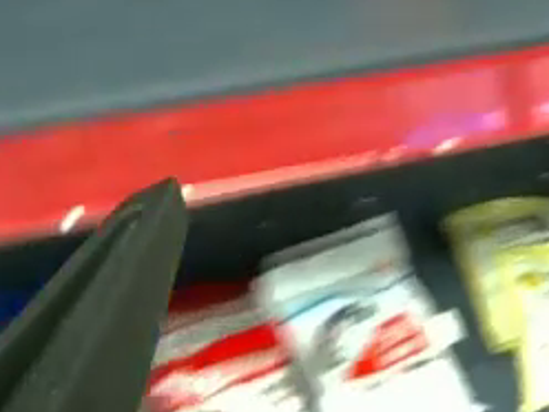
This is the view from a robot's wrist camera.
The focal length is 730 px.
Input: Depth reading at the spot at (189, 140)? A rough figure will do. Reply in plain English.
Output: The image puts the spot at (189, 140) at a depth of 32 cm.
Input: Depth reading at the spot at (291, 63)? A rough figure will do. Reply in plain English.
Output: The image puts the spot at (291, 63) at a depth of 33 cm.
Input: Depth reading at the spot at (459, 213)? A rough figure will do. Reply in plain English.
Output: The image puts the spot at (459, 213) at a depth of 80 cm.
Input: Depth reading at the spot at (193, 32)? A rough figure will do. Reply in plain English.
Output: The image puts the spot at (193, 32) at a depth of 36 cm.
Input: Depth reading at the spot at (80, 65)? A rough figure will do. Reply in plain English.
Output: The image puts the spot at (80, 65) at a depth of 35 cm.
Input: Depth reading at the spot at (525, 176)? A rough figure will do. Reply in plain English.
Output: The image puts the spot at (525, 176) at a depth of 79 cm.
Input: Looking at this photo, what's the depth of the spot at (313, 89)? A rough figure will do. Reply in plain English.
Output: Looking through the camera, the spot at (313, 89) is about 32 cm away.
